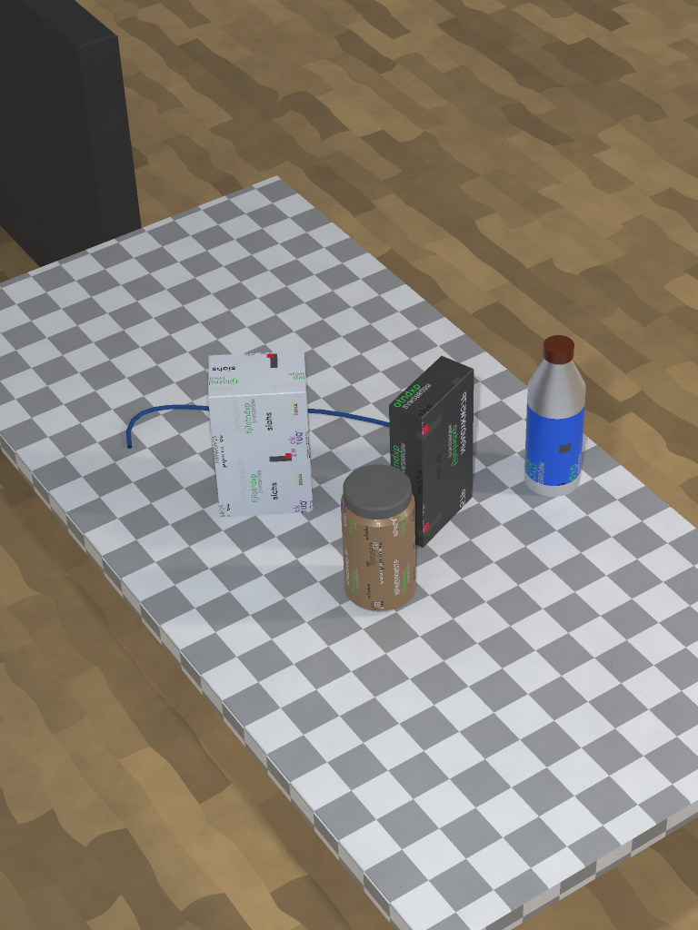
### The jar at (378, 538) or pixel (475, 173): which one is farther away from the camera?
Pixel (475, 173), I'd say.

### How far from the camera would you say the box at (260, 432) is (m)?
Its depth is about 1.91 meters.

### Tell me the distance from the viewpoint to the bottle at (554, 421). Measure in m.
1.92 meters.

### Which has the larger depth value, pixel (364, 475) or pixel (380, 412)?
Pixel (380, 412) is farther.

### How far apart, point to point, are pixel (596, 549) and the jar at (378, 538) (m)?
approx 0.25 meters

